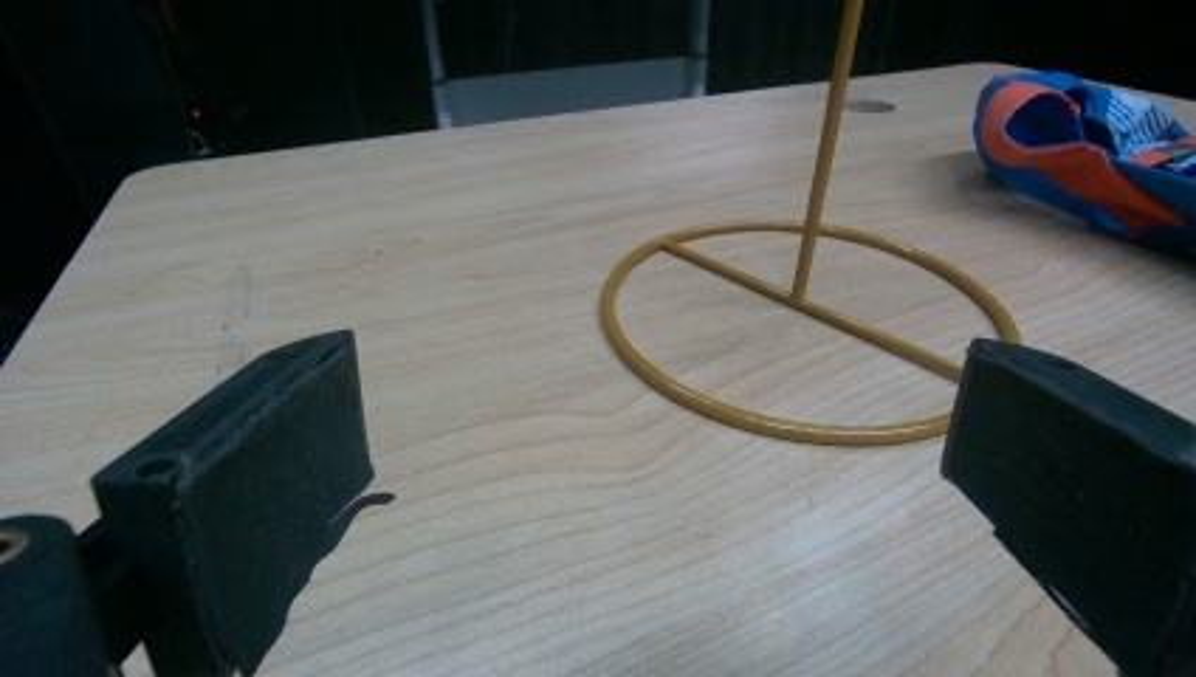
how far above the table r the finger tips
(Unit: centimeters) about 6.4 centimetres
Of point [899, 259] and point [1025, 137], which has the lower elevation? point [899, 259]
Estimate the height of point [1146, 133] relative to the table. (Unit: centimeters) about 2.8 centimetres
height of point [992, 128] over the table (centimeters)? about 3.8 centimetres
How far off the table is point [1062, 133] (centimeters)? about 3.6 centimetres
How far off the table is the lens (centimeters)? about 13.5 centimetres
